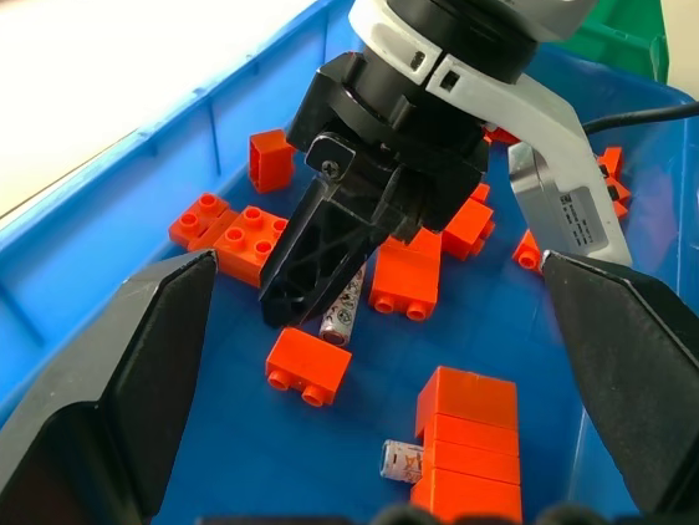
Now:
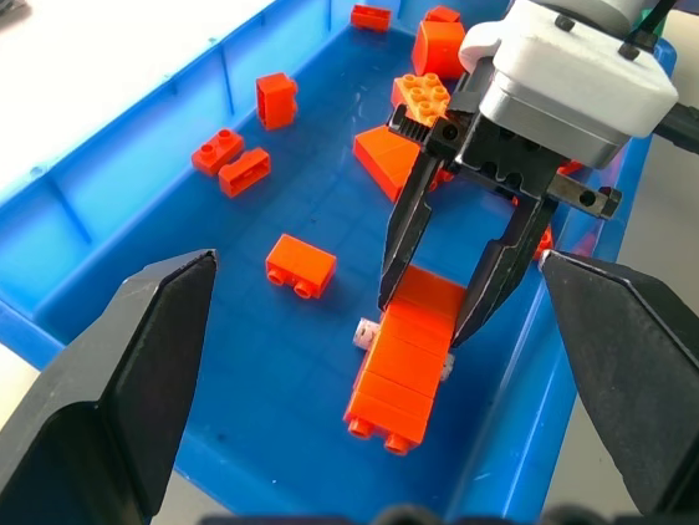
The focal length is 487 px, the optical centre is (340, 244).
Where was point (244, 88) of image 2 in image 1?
[233, 146]
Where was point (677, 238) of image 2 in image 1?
out of view
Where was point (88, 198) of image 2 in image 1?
[40, 291]
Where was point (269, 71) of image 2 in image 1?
[264, 127]
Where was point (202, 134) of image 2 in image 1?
[182, 203]
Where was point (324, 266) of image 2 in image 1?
[338, 366]
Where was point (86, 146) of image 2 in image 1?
[40, 226]
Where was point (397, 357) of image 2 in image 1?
[445, 499]
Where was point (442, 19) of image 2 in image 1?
hidden
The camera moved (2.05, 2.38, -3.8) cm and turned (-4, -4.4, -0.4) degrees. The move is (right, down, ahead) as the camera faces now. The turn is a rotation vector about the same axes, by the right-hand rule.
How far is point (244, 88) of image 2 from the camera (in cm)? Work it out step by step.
Match in image 1: (233, 146)
Lens distortion: small
Corrected for the turn = (233, 146) rotated by (4, 4.4, 0.4) degrees = (271, 111)
Shift in x = 271 − 244 = 27 px
Pixels from centre = 271 − 340 = -69 px
Depth = (focal length × move right − pixels from centre × move ahead) ÷ shift = (487 × 2.05 − (-69) × (-3.8)) ÷ 27 = (998.35 − 262.2) ÷ 27 = 736.15 ÷ 27 = 27.3 cm
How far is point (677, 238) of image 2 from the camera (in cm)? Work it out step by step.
Match in image 1: out of view, so can't triangulate
Estimated depth ≈ 26.6 cm
